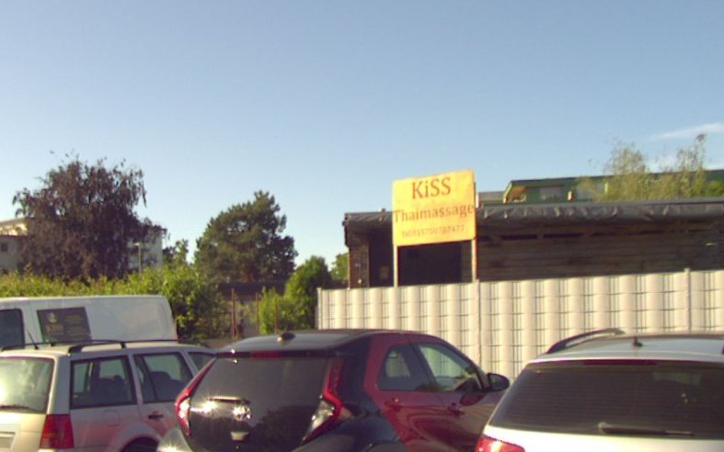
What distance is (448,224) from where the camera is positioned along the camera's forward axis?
504 inches

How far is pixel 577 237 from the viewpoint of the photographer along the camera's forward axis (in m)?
15.3

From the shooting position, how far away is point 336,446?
551cm

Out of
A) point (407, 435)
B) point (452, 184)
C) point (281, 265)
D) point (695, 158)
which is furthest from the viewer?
point (281, 265)

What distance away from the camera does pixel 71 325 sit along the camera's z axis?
10.1 m

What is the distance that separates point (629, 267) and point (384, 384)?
8.74 meters

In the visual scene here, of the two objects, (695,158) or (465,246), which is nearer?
(465,246)

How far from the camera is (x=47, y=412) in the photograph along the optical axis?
6.71 meters

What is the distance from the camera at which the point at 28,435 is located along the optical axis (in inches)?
265

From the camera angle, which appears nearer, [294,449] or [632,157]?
[294,449]

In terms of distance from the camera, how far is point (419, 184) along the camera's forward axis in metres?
13.0

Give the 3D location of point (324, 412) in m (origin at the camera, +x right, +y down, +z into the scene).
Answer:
(-0.23, 1.14, 5.76)

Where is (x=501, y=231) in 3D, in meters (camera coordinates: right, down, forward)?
(1.99, 0.10, 14.13)

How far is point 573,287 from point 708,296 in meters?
1.49

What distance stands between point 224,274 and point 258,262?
181 inches

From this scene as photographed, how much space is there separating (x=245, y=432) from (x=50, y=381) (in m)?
2.85

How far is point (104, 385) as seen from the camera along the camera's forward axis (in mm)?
7553

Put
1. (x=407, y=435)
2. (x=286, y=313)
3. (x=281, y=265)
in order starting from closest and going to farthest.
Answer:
(x=407, y=435), (x=286, y=313), (x=281, y=265)

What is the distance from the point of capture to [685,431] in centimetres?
457

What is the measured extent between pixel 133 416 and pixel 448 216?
6.46 metres

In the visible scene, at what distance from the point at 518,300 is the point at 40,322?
6021 mm

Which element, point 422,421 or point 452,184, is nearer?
point 422,421

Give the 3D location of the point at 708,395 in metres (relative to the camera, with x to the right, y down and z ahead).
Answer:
(1.90, 0.94, 5.47)
